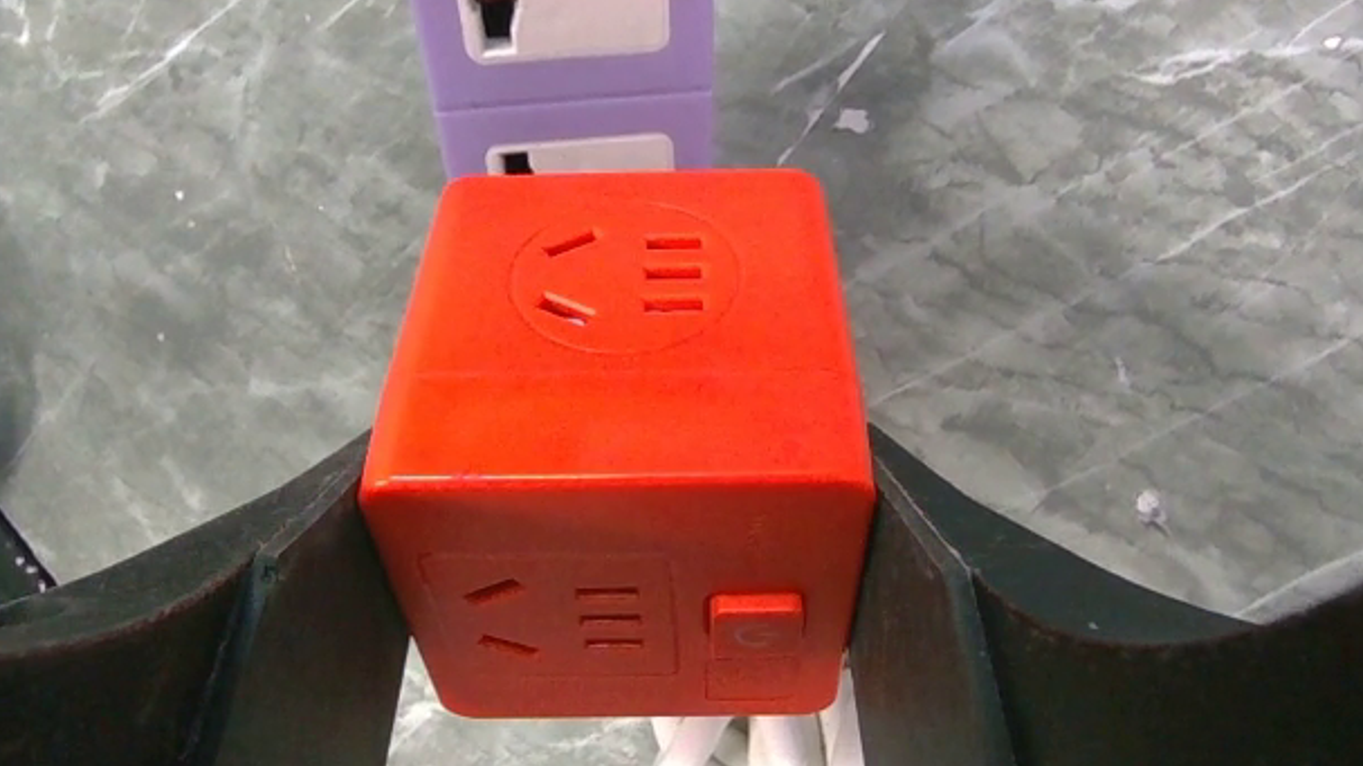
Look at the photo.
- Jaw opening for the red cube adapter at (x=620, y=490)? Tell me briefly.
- The estimated width of the red cube adapter at (x=620, y=490) is 5.6 centimeters.
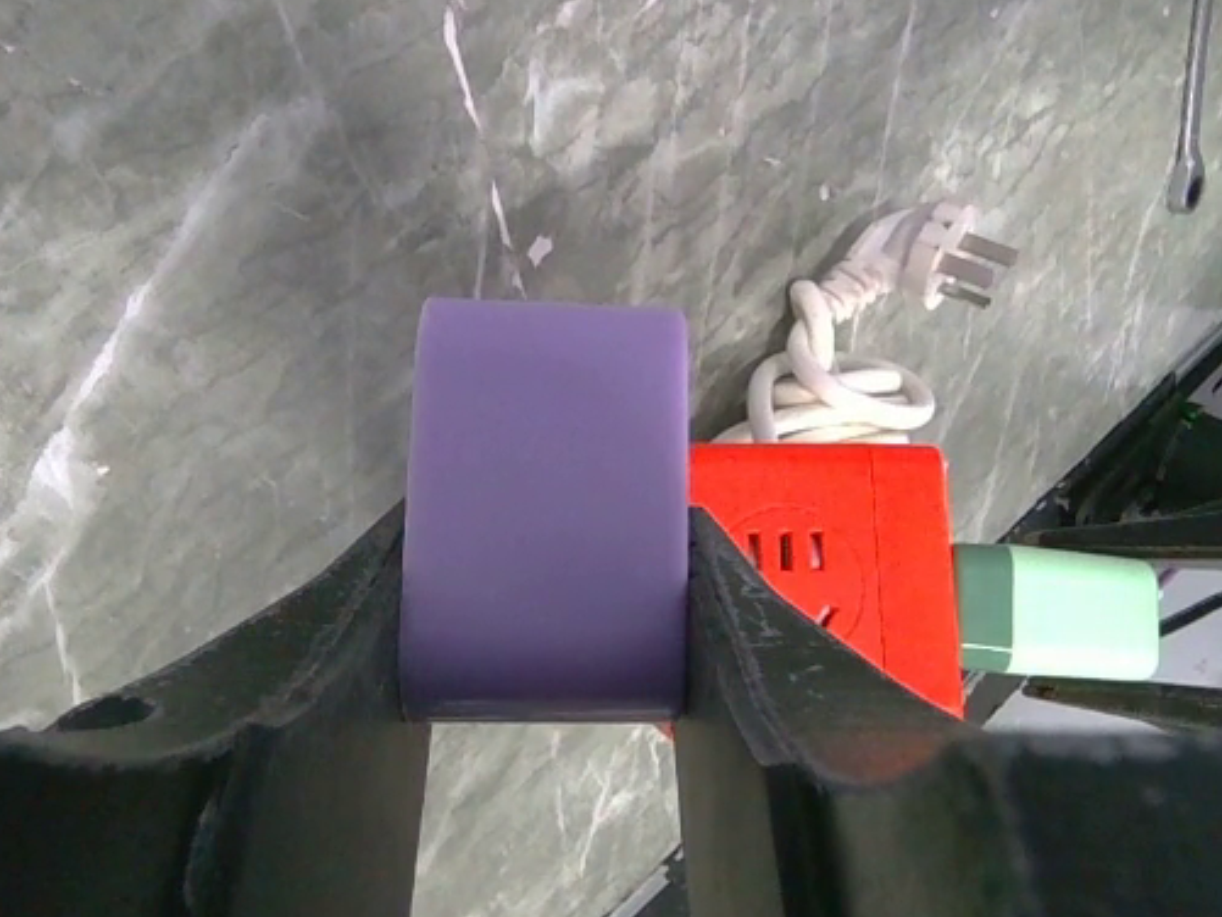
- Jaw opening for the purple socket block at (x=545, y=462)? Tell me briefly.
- The estimated width of the purple socket block at (x=545, y=462) is 3.1 centimeters.
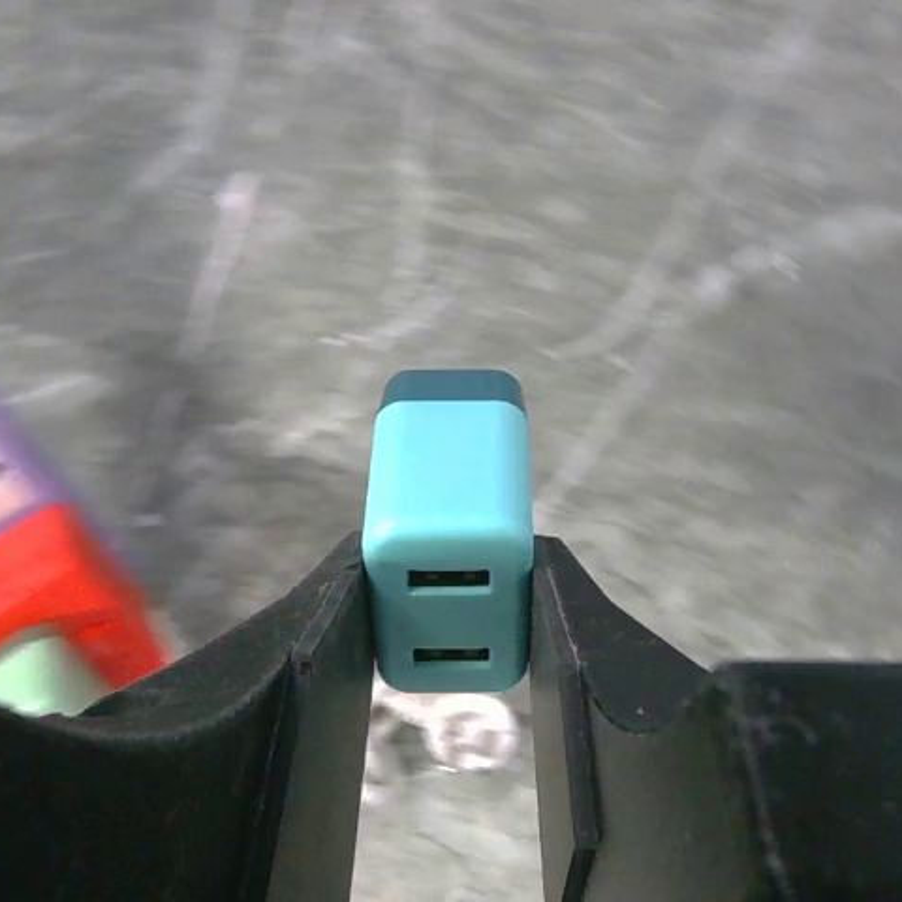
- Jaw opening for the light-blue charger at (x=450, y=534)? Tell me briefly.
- The estimated width of the light-blue charger at (x=450, y=534) is 2.5 centimeters.
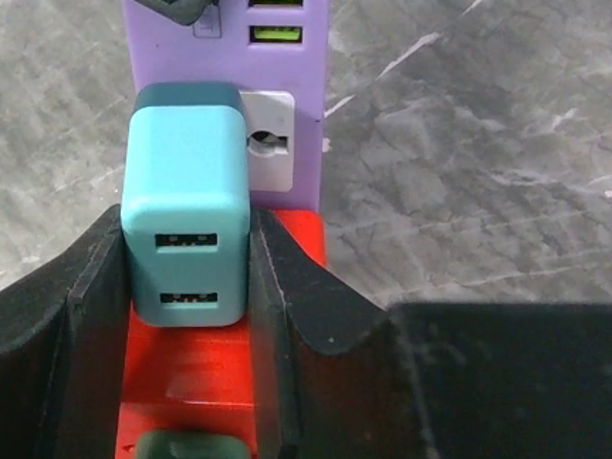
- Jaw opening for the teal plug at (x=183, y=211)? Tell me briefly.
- The estimated width of the teal plug at (x=183, y=211) is 2.5 centimeters.
